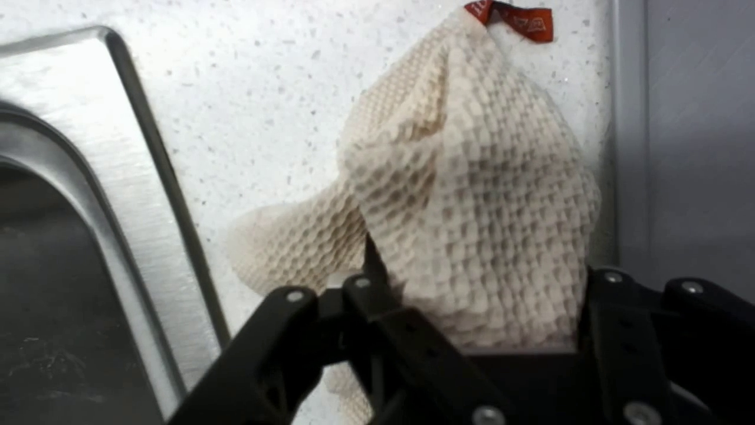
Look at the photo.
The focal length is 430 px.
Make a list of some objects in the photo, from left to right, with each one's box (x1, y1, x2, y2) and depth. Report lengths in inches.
1. stainless steel sink: [0, 27, 229, 424]; 13.7 in
2. gray plastic tray: [612, 0, 755, 301]; 6.8 in

